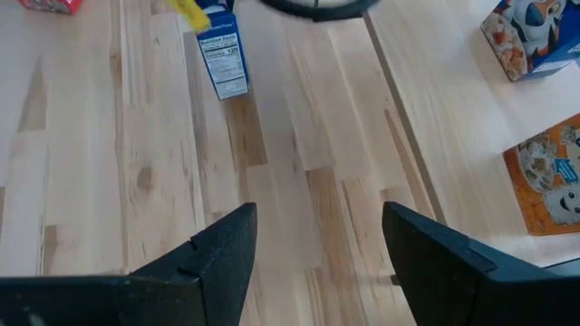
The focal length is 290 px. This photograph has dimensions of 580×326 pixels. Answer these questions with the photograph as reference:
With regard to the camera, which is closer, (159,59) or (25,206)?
(25,206)

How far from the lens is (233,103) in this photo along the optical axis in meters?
0.410

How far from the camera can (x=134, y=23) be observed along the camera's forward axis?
17.33 inches

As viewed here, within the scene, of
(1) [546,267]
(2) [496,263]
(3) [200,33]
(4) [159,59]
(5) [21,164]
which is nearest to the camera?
(2) [496,263]

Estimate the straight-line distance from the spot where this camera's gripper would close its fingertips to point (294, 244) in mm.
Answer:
258

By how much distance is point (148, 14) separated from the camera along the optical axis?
448 mm

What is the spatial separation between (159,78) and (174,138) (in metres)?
0.097

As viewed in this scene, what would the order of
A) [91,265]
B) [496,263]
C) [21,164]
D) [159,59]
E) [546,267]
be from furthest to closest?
[159,59] → [21,164] → [91,265] → [546,267] → [496,263]

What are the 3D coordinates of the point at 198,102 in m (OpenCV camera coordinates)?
(-0.133, -0.084, 0.406)

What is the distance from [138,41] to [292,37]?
229 mm

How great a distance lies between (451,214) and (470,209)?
0.017 m

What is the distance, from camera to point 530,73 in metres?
0.264

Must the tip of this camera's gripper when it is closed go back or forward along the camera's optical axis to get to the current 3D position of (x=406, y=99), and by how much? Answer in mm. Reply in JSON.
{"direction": "forward", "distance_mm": 152}

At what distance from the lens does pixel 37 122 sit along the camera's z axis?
0.375 m

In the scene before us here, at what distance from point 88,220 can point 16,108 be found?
0.187 meters

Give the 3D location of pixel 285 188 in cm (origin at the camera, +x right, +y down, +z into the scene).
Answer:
(-1.2, 3.2, 37.6)

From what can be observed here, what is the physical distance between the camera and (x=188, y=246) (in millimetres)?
72

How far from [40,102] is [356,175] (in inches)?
16.89

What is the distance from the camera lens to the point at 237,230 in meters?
0.082

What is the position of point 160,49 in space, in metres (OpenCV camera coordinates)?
(-0.198, -0.168, 0.429)

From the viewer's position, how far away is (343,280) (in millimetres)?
345

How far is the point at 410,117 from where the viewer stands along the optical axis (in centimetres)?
25.6

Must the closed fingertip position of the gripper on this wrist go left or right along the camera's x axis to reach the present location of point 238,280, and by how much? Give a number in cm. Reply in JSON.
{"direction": "left", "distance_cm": 2.7}

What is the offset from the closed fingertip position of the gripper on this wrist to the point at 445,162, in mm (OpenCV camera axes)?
(114, -19, 135)

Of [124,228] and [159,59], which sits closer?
[124,228]

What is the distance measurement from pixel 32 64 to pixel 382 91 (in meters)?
0.496
